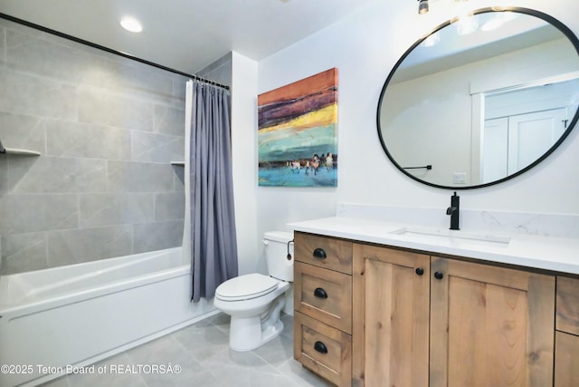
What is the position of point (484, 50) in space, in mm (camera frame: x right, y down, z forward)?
(1002, -734, 1328)

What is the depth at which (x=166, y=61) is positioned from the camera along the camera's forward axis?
2611mm

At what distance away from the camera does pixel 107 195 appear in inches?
94.7

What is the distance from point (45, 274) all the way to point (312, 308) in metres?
2.19

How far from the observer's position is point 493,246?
1.13m

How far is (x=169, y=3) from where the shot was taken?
5.70 ft

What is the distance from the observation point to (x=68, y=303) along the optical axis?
1603 millimetres

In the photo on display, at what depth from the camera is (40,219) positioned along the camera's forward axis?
2088mm

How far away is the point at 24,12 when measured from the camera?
1816 millimetres

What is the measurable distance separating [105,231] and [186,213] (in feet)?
3.00

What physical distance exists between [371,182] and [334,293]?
79 cm

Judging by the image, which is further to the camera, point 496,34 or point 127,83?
point 127,83

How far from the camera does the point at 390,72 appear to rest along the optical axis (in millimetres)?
1651

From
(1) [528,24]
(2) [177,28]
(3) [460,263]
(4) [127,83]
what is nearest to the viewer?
(3) [460,263]

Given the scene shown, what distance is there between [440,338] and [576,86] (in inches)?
48.5

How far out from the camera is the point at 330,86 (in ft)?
6.32

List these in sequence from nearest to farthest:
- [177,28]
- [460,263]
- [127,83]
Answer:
[460,263] → [177,28] → [127,83]

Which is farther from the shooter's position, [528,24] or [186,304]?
[186,304]

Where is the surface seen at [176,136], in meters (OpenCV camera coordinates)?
(-1.25, -0.63, 2.87)

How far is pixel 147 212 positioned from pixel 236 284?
4.59 feet

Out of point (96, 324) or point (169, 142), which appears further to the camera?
point (169, 142)

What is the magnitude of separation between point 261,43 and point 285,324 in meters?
2.40

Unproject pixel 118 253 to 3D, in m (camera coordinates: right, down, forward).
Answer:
(-1.64, 0.57, 2.48)
